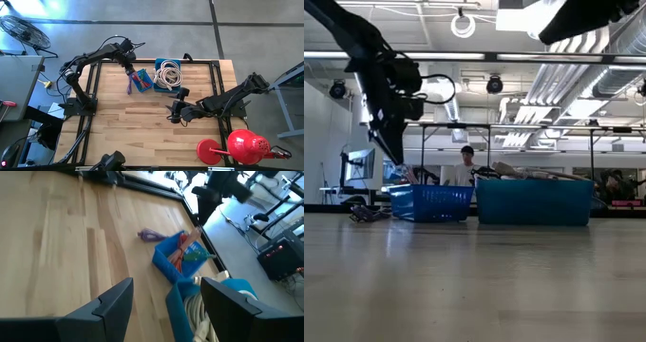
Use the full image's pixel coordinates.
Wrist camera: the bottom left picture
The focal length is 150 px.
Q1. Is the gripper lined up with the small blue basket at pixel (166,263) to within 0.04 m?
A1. nope

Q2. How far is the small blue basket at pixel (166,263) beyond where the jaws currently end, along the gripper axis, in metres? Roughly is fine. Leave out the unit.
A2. 0.25

